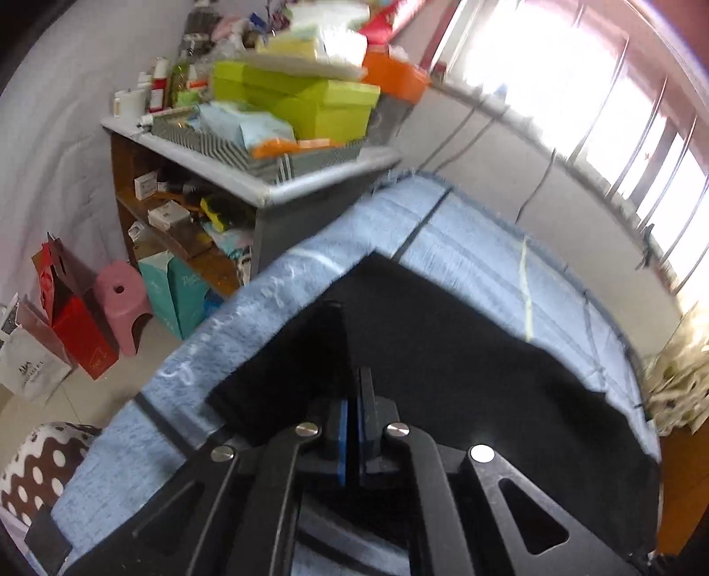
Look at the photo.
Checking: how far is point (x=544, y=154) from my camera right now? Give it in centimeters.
43.7
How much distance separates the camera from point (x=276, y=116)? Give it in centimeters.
30.7
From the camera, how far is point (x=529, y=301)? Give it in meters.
0.278
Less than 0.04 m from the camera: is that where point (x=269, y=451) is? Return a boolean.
false
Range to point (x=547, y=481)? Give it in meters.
0.110
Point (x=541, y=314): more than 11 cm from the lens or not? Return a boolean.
true
